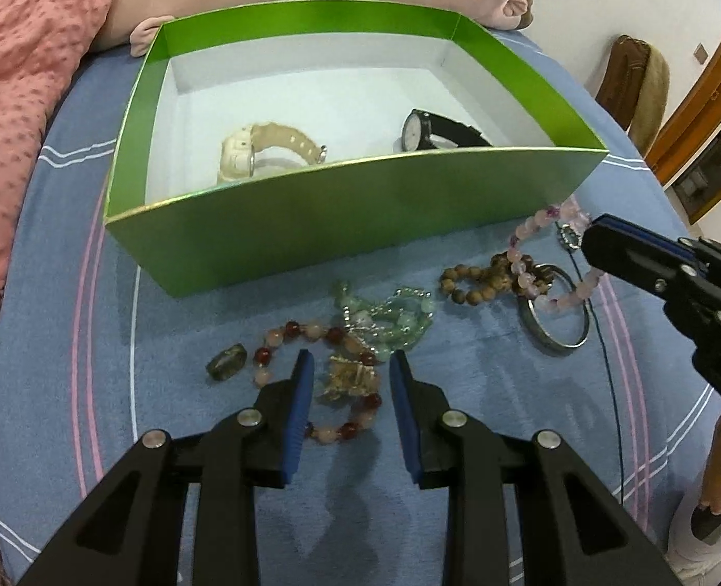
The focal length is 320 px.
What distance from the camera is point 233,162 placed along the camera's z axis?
132 mm

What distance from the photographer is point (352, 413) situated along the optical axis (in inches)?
5.43

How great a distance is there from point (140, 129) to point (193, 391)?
0.434 feet

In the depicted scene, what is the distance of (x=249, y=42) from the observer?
0.187m

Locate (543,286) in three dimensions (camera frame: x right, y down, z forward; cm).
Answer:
(10.6, -0.3, 16.3)

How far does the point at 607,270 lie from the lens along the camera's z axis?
3.96 inches

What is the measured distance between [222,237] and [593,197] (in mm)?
312

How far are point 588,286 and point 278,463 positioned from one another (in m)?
0.143

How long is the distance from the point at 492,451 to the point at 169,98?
27.6cm

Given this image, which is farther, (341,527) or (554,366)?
(554,366)

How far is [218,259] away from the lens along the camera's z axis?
0.411 feet

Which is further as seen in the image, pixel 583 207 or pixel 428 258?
pixel 583 207

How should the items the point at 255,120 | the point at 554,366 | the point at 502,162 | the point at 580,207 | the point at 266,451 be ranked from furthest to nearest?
the point at 580,207, the point at 255,120, the point at 554,366, the point at 502,162, the point at 266,451

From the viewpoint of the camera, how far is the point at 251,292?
0.152 m

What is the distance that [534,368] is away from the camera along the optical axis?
160 millimetres

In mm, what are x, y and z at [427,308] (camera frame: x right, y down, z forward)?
(34, 8, 158)

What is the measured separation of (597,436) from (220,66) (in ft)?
1.292

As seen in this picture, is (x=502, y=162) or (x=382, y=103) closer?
(x=502, y=162)

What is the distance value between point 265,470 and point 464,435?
4.9 cm

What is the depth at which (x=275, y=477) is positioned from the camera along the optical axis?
6.6cm

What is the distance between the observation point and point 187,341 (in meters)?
0.137

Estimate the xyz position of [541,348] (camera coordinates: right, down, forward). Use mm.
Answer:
(108, 34, 166)

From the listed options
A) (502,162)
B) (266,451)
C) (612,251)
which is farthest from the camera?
(502,162)
